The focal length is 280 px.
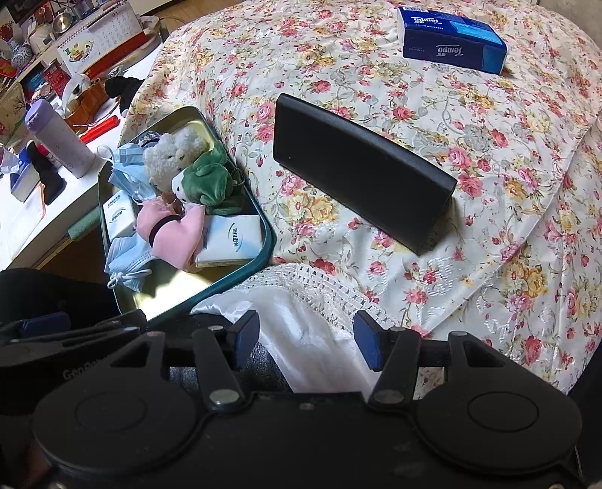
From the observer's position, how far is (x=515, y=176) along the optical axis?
0.217 metres

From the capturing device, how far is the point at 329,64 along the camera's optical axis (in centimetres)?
30.8

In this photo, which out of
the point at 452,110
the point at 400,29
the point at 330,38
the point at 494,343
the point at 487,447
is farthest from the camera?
the point at 330,38

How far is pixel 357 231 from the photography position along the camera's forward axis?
23.6 centimetres

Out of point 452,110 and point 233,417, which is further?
point 452,110

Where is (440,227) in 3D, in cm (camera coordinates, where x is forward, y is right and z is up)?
(21.5, 10.9, 1.7)

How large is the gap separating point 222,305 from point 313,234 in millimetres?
99

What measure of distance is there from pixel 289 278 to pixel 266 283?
24 mm

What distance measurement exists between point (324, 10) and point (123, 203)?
0.450 m

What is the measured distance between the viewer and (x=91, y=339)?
94 mm

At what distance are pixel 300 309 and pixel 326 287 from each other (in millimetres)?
36

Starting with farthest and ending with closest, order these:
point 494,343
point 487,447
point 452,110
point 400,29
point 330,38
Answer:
point 330,38 > point 400,29 > point 452,110 > point 494,343 > point 487,447

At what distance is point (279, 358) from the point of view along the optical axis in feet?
0.610

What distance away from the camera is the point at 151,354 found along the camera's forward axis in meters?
0.070

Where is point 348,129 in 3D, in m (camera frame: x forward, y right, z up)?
(0.192, 0.029, 0.086)

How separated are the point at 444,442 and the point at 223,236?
262 millimetres

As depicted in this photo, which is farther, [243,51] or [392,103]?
[243,51]

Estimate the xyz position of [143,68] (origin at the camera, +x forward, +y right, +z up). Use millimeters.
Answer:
(535, -437, 475)

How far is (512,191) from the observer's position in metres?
0.212

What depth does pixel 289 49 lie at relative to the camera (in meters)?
0.322

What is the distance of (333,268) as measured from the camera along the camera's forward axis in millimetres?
251

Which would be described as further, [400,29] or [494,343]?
[400,29]

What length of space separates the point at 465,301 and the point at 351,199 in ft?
0.413
